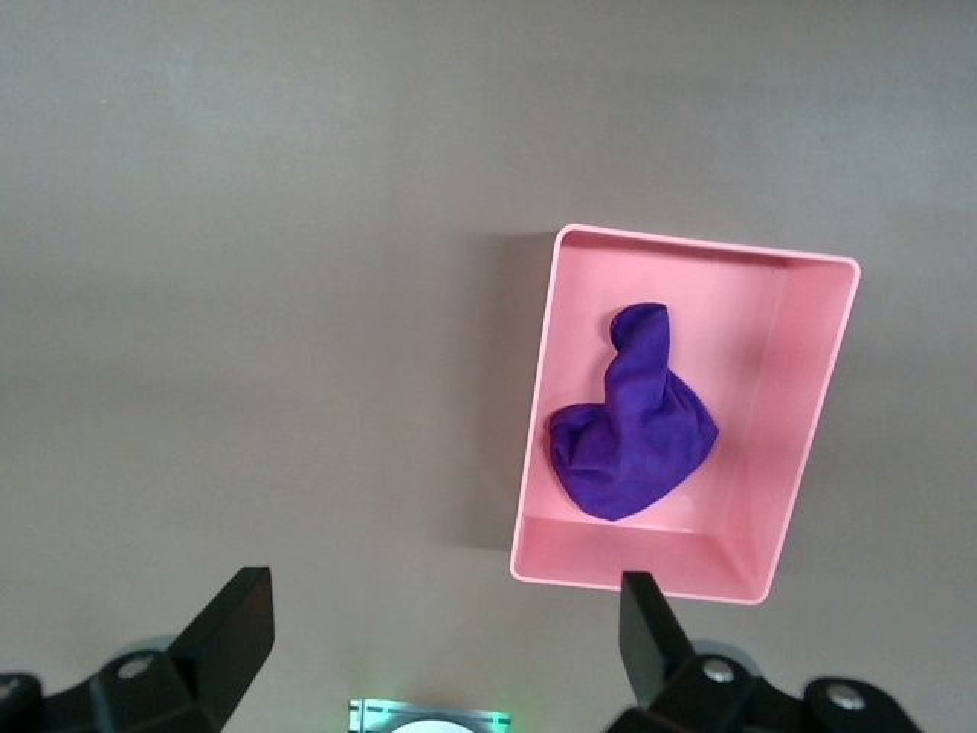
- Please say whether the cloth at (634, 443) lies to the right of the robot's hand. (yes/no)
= yes
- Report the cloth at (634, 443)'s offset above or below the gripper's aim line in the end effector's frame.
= down: 0.059 m
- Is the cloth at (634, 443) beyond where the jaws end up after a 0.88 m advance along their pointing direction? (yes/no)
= no
